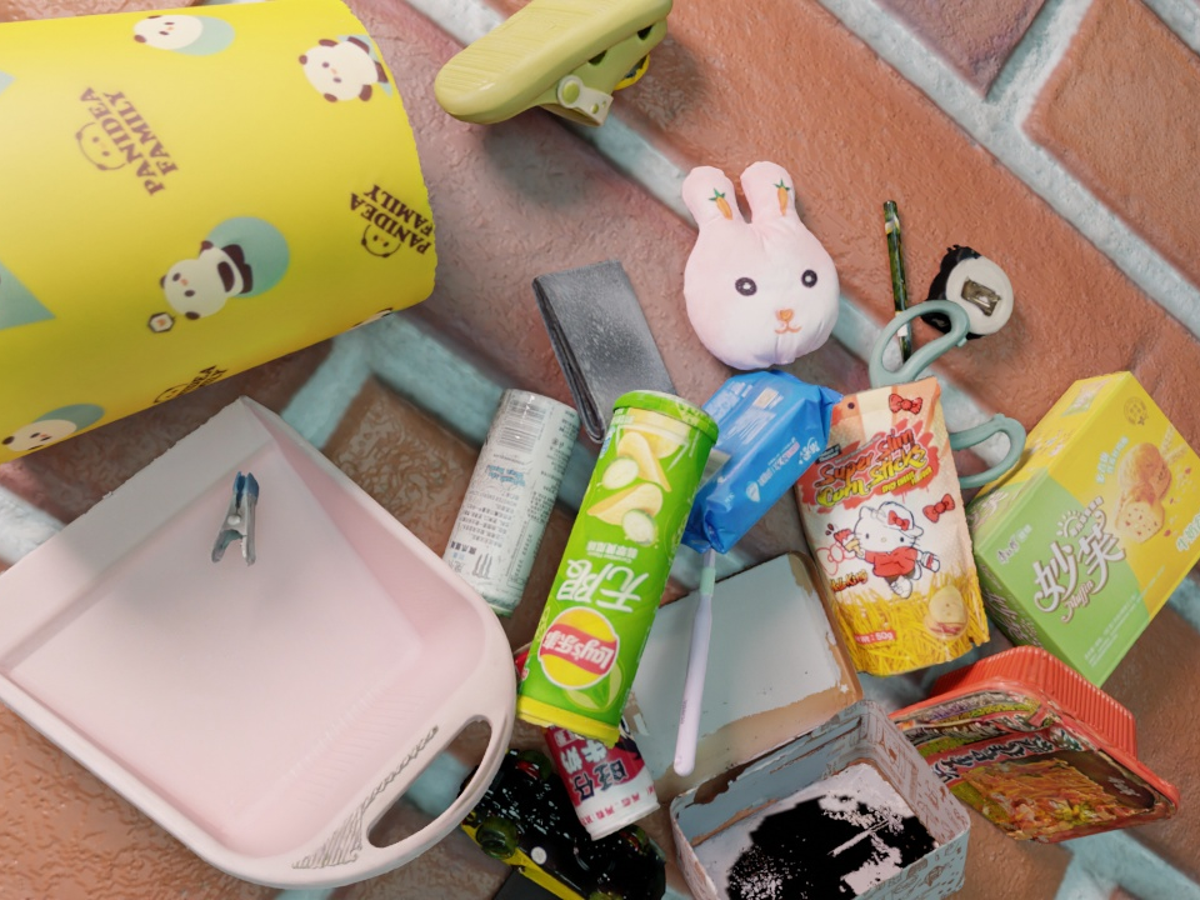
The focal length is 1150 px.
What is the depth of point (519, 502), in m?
0.74
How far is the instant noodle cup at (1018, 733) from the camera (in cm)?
85.3
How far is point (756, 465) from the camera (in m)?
0.78
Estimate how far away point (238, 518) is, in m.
0.67
